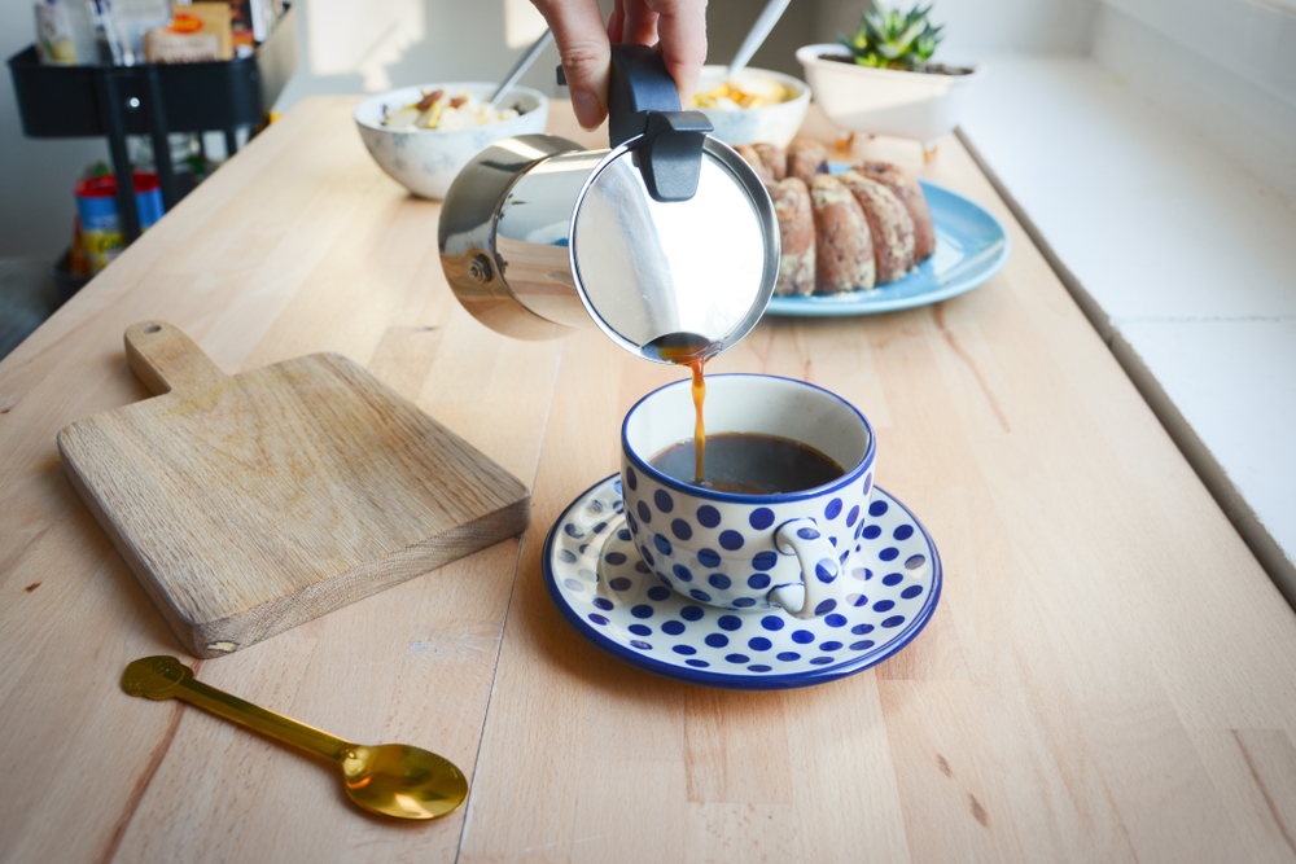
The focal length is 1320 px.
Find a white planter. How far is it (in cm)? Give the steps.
Position in the image: (885, 96)
Edges: (806, 78), (960, 113)
Size in the image = sqrt((960 - 806)^2 + (113 - 78)^2) = 158 px
Actual size: about 13.8 cm
Distance = focal length * actual size / size in the image = 1320 * 13.8 / 158 = 115.3 cm
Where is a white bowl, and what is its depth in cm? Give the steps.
Position in the image: (441, 147)
Edges: (371, 149), (547, 110)
Size in the image = sqrt((547 - 371)^2 + (149 - 110)^2) = 180 px
Actual size: about 14.0 cm
Distance = focal length * actual size / size in the image = 1320 * 14.0 / 180 = 102.7 cm
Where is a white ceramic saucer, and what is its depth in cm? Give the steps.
Position in the image: (732, 635)
Edges: (550, 592), (931, 615)
Size in the image = sqrt((931 - 550)^2 + (615 - 592)^2) = 382 px
Actual size: about 15.7 cm
Distance = focal length * actual size / size in the image = 1320 * 15.7 / 382 = 54.3 cm
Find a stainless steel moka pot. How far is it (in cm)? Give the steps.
Position in the image: (617, 229)
Edges: (438, 232), (778, 227)
Size in the image = sqrt((778 - 438)^2 + (232 - 227)^2) = 340 px
Actual size: about 14.2 cm
Distance = focal length * actual size / size in the image = 1320 * 14.2 / 340 = 55.1 cm
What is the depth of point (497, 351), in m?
0.803
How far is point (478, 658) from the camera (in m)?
0.545
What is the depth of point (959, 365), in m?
0.780
